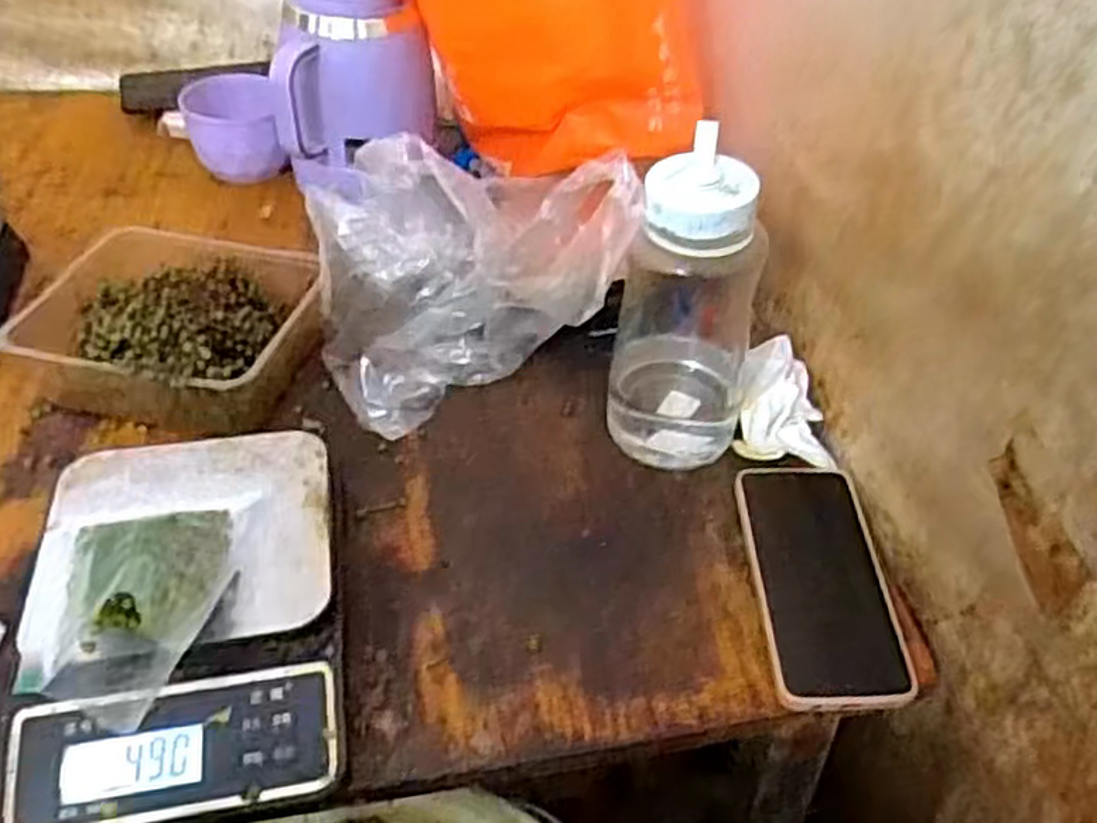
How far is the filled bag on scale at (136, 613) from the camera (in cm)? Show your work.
Edge pixels: (237, 498), (134, 730)
Actual size ≈ 12.3 cm
Size in the image = √((237 - 134)² + (730 - 498)²) = 254 px
Focal length ≈ 920 px
Distance from the camera = focal length × actual size / size in the image = 920 × 12.3 / 254 = 44.6 cm
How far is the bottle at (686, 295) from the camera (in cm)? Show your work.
Edge pixels: (713, 119), (655, 467)
Actual size ≈ 23.0 cm
Size in the image = √((713 - 655)² + (467 - 119)²) = 353 px
Distance from the camera = focal length × actual size / size in the image = 920 × 23.0 / 353 = 59.9 cm
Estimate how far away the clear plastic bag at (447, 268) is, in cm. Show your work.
Edge pixels: (298, 186), (640, 186)
Actual size ≈ 21.7 cm
Size in the image = 640 - 298 = 342 px
Distance from the camera = focal length × actual size / size in the image = 920 × 21.7 / 342 = 58.4 cm
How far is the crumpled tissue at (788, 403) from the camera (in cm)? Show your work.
Edge pixels: (781, 335), (781, 459)
Actual size ≈ 8.9 cm
Size in the image = 459 - 335 = 124 px
Distance from the camera = focal length × actual size / size in the image = 920 × 8.9 / 124 = 66.0 cm
